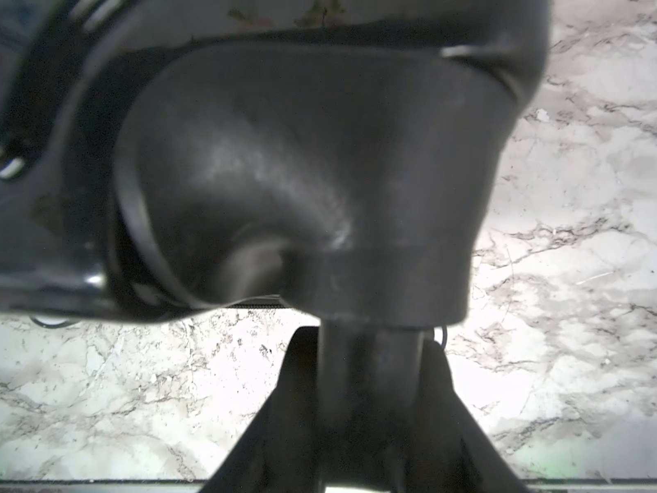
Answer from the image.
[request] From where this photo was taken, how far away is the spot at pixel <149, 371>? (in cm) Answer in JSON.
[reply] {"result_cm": 31.2}
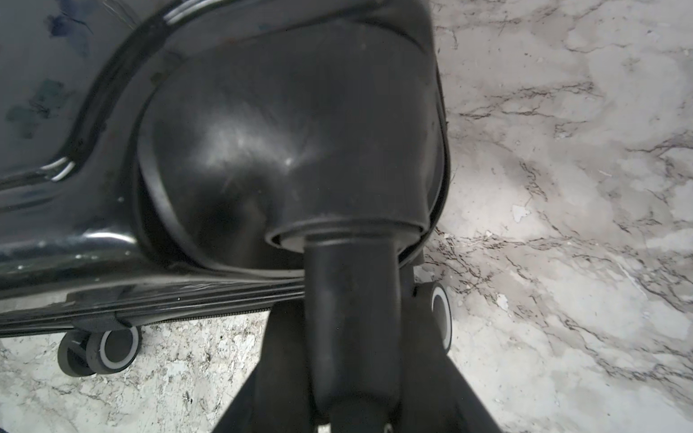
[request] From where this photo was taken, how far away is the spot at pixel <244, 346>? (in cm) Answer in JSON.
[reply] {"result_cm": 32.5}
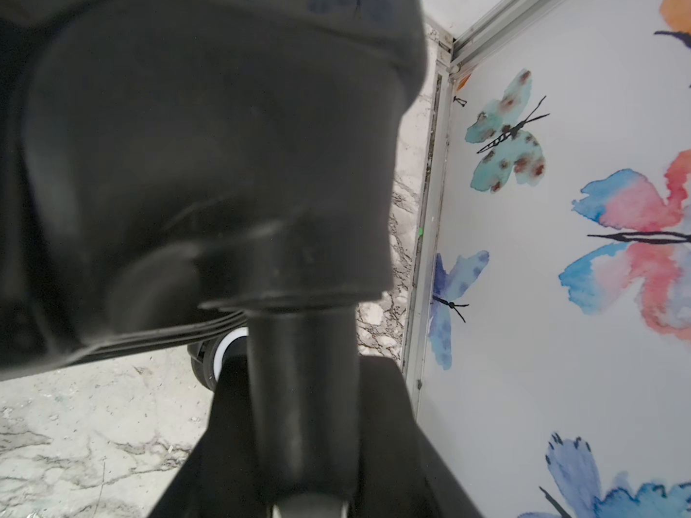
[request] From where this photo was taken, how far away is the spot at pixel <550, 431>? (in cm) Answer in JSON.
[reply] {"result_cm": 32.0}
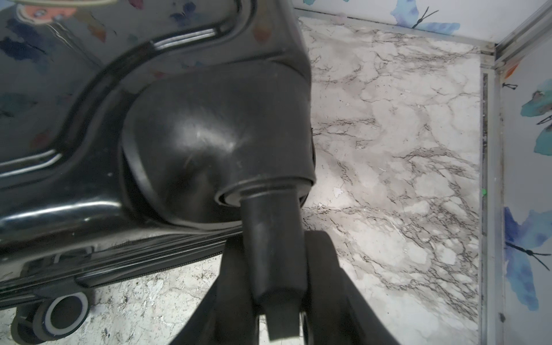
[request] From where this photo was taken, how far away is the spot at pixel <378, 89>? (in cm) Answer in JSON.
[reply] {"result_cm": 34.6}
